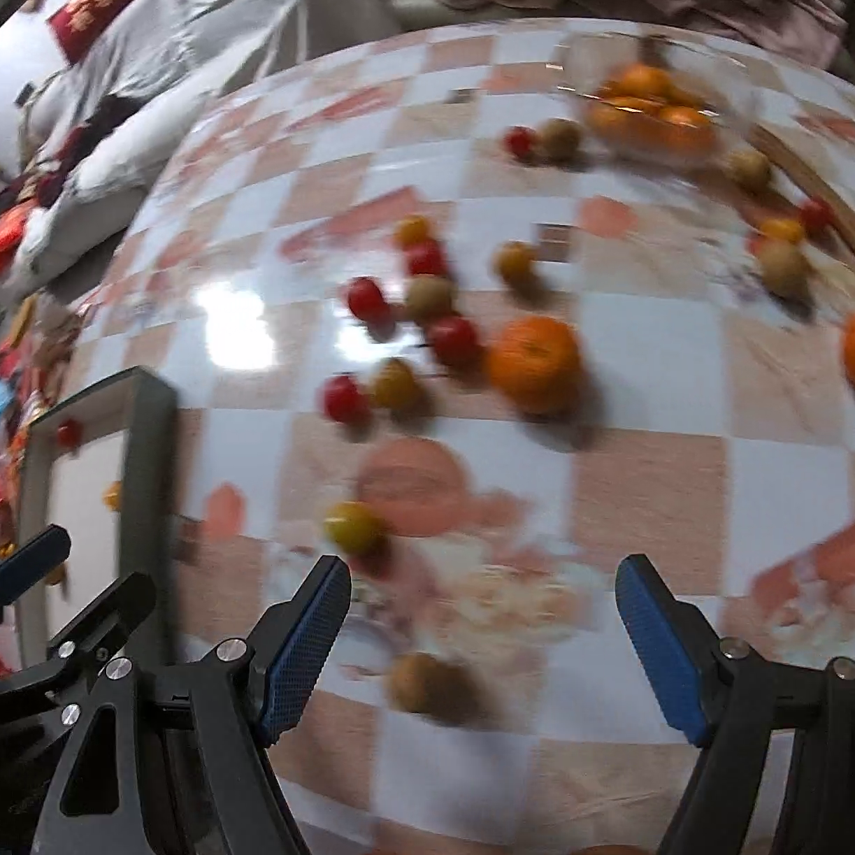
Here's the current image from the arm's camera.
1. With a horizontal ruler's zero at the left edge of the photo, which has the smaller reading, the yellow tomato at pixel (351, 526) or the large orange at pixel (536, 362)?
the yellow tomato
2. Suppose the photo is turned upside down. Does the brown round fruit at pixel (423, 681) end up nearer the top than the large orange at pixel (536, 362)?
yes
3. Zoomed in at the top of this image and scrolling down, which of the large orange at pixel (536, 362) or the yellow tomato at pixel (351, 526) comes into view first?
the large orange
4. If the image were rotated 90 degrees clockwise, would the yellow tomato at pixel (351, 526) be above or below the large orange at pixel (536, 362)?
above
